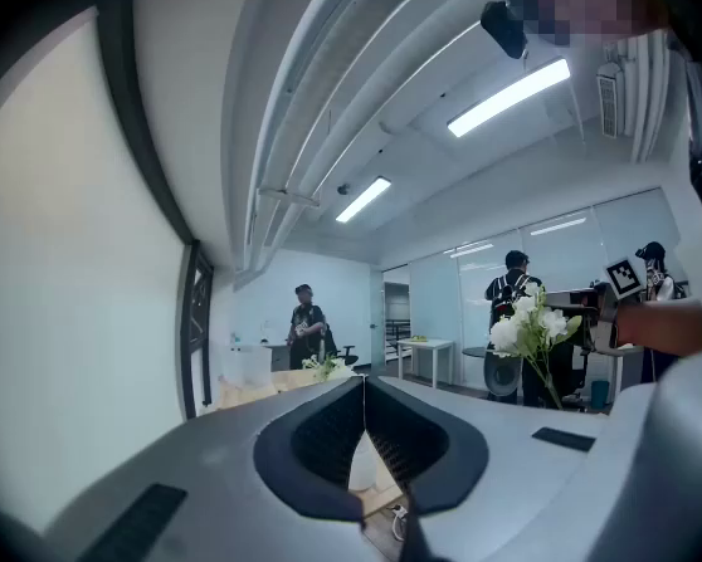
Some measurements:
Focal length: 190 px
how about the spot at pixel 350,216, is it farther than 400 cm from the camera nope
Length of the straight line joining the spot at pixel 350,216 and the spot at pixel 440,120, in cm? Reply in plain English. Straight-line distance, the spot at pixel 350,216 to the spot at pixel 440,120: 182.7 cm.
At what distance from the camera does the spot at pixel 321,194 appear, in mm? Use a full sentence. The depth of the spot at pixel 321,194 is 2998 mm.
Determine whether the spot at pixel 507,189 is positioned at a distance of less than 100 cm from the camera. nope
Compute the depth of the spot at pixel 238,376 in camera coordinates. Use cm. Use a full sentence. The distance from the camera to the spot at pixel 238,376 is 102.2 cm.
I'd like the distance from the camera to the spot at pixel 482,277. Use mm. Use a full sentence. From the lens, the spot at pixel 482,277 is about 2538 mm away.
